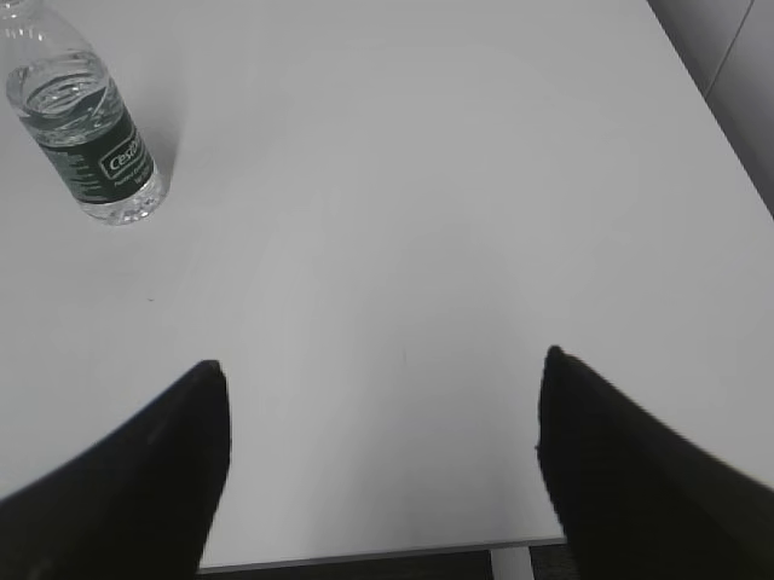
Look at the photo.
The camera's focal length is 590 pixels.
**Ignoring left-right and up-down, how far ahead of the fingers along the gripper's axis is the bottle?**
27.1 cm

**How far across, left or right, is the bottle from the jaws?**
17.7 cm to the left

